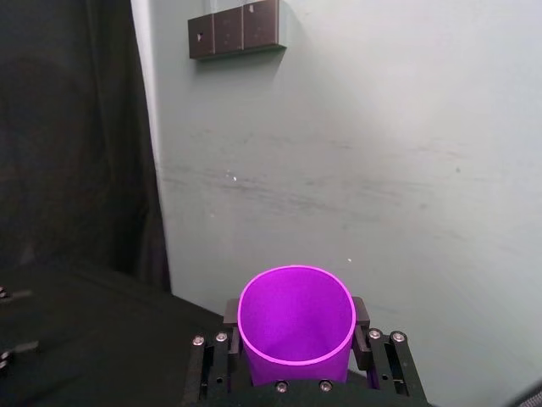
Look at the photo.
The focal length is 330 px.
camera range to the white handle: Can't see any white handle
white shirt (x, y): Not in this picture
